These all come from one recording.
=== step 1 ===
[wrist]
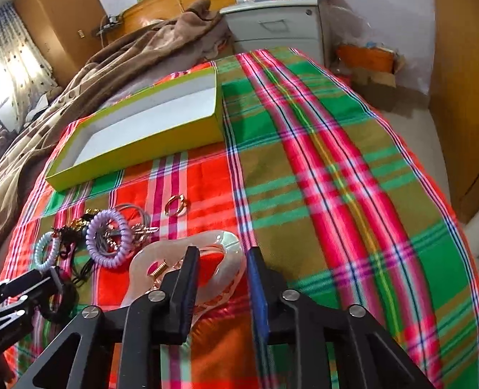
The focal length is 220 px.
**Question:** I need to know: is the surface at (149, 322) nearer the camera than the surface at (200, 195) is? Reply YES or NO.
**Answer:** YES

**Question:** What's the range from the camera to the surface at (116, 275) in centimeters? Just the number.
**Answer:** 15.3

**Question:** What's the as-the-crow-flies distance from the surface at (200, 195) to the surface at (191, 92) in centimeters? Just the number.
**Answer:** 20.8

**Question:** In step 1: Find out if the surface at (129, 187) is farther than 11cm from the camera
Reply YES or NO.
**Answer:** YES

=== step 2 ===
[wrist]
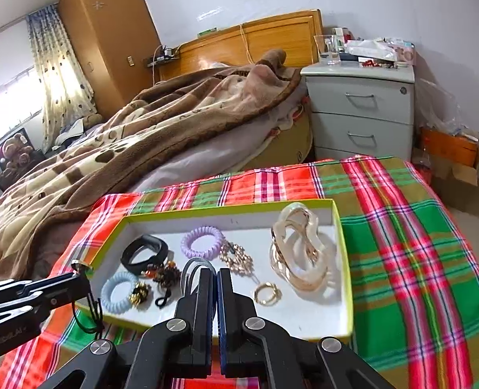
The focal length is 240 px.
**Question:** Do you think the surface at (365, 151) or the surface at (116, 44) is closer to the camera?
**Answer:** surface at (365, 151)

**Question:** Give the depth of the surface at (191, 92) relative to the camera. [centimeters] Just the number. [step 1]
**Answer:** 31.4

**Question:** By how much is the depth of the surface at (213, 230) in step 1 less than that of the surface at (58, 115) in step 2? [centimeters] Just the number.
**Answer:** 170.8

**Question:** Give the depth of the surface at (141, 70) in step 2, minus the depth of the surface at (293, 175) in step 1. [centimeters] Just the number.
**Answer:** 157.3

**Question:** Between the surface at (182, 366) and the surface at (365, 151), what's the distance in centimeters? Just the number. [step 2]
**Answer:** 87.8

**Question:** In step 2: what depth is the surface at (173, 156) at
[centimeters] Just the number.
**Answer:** 58.2

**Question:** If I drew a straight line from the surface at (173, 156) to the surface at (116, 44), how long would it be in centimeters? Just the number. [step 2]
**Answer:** 170.3

